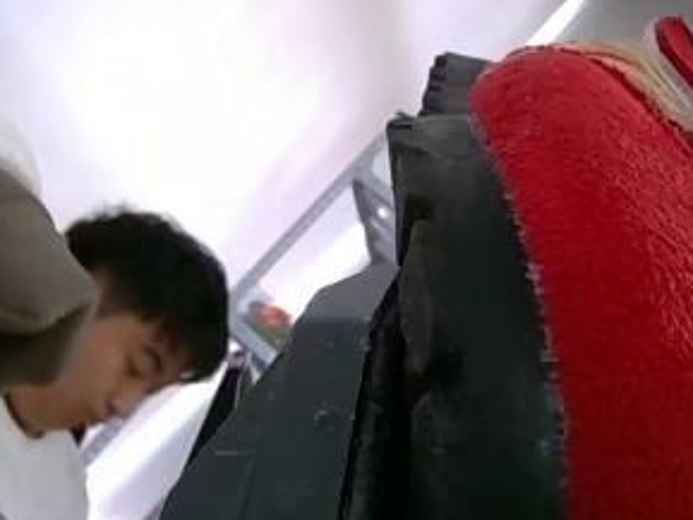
Along the camera's viewing axis, the red shoe located at (636,372) is 6.5 cm out.
From where the picture was taken, the point at (425,209) is about 7.9 cm away.
The range from the camera to the point at (634,492) is 6.2 cm.
